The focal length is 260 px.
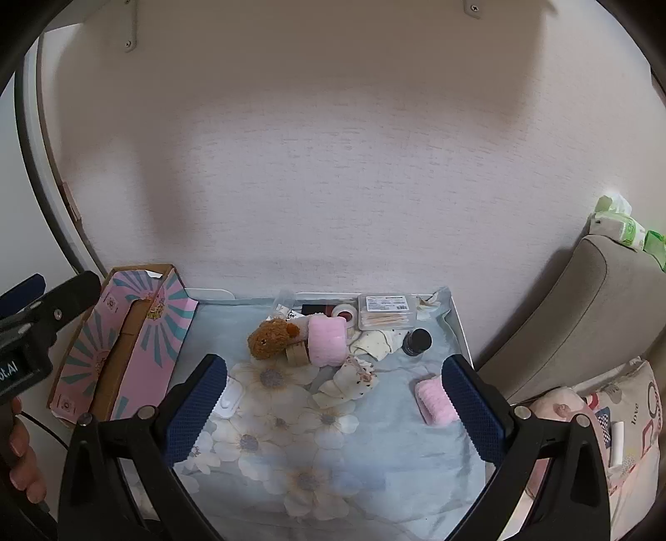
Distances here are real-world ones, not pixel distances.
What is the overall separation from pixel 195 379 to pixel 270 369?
0.295m

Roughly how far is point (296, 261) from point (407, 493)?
1.193ft

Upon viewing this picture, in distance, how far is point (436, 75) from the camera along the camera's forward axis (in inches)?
7.23

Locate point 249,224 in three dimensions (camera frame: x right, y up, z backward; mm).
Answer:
(-111, 76, -336)

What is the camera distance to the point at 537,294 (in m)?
0.377

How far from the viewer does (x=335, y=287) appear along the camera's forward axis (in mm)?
405

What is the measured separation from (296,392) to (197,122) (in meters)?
0.377

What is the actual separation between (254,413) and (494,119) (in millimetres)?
485

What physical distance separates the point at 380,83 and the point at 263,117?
0.130m

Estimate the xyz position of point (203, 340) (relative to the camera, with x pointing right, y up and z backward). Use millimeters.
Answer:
(-216, -104, -392)

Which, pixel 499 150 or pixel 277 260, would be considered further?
pixel 277 260

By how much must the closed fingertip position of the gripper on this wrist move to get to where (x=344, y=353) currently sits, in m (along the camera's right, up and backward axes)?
(0.018, -0.063, -0.210)

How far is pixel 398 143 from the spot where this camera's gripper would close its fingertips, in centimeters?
23.1

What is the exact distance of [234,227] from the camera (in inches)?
13.41

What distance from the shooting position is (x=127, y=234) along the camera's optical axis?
34.5 cm

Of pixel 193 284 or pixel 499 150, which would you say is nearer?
pixel 499 150

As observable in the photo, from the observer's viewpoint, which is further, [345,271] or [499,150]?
[345,271]

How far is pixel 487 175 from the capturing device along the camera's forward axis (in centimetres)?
25.4

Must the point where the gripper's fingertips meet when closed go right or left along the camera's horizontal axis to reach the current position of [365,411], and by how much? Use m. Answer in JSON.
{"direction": "right", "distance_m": 0.047}

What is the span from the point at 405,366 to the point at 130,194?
0.499 m

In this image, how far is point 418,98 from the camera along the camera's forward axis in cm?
20.6

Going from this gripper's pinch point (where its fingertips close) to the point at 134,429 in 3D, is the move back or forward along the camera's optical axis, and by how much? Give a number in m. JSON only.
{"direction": "back", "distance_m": 0.079}

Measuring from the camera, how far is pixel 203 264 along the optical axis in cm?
39.4

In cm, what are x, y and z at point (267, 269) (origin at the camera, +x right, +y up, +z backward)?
(-9.8, 1.5, -39.3)

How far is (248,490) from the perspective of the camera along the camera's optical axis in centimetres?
23.4
